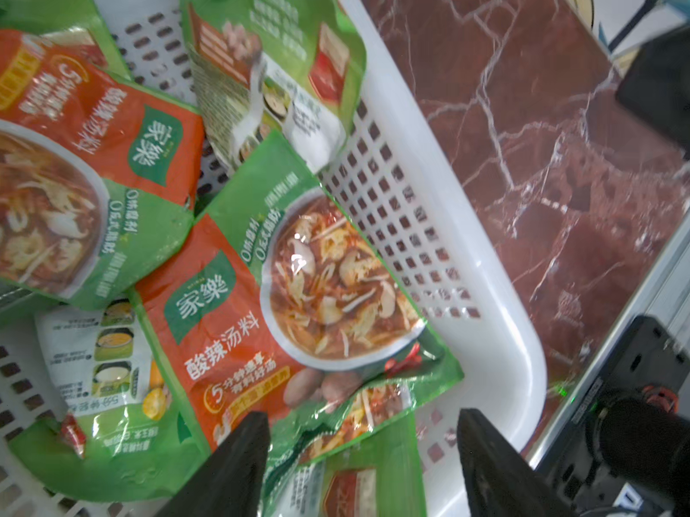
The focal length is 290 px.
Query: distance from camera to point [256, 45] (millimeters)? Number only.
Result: 138
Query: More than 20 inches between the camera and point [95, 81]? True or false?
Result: False
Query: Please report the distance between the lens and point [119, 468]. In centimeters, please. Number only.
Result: 16.6
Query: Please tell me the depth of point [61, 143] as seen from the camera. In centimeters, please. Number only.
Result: 16.9
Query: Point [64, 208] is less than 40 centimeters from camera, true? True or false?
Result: True
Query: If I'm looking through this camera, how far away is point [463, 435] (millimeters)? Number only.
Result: 90
